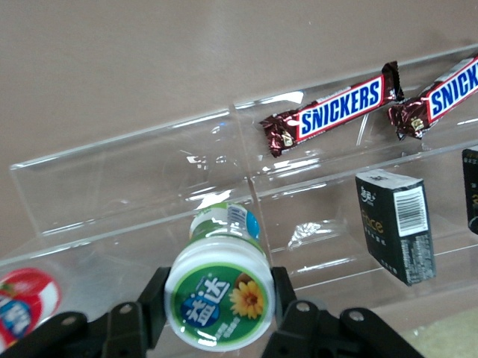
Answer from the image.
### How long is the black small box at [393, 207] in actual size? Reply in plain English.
Probably 8.1cm.

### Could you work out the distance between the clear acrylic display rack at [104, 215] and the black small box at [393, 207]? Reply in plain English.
Best guess: 29.3cm.

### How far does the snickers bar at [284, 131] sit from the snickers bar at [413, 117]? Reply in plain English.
That's roughly 13.0cm.

